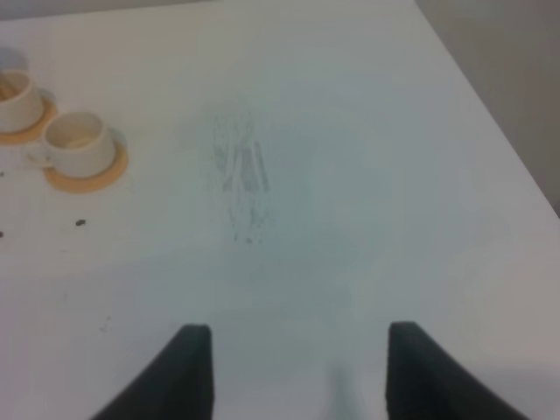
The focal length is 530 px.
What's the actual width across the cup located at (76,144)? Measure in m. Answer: around 0.060 m
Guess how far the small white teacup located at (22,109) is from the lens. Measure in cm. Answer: around 49.8 cm
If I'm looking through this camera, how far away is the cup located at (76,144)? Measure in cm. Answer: around 49.5 cm
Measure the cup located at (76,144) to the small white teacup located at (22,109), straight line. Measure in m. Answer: around 0.061 m
